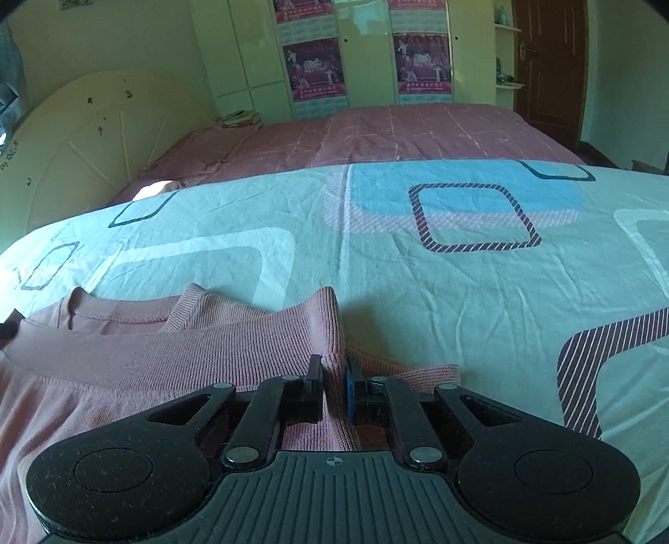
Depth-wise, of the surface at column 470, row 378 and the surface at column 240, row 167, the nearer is the surface at column 470, row 378.
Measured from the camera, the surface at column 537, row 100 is 197.3 cm away.
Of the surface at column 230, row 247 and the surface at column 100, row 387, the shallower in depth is the surface at column 100, row 387.
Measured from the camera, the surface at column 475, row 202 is 26.5 cm away.
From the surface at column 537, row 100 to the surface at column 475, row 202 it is 287.5 cm.
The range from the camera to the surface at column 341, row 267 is 22.6 cm.
